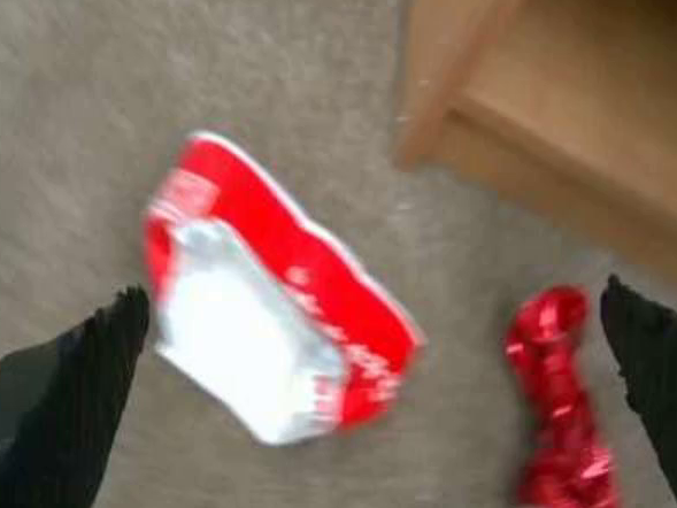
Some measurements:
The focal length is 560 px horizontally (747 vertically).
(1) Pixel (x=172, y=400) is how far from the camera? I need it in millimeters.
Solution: 306
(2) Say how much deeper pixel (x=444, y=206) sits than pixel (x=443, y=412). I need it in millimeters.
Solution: 63
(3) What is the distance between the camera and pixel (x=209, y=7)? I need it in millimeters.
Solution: 407
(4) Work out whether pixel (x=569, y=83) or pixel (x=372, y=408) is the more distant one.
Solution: pixel (x=569, y=83)
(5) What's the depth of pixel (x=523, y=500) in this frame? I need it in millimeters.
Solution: 338
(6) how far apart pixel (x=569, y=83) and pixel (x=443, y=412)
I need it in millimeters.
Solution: 195
